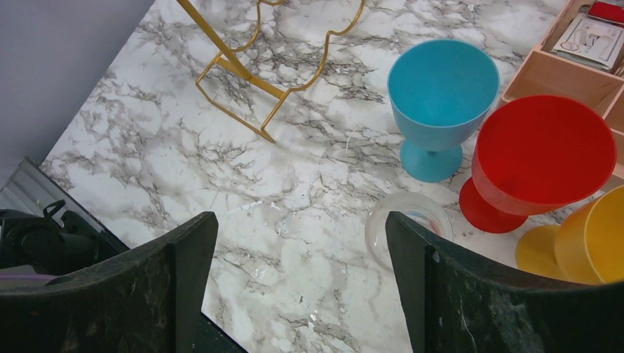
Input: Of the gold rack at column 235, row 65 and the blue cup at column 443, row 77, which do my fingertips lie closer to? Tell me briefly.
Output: The blue cup is the nearer one.
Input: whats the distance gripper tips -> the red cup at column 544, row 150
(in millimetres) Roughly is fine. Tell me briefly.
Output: 226 mm from the fingertips.
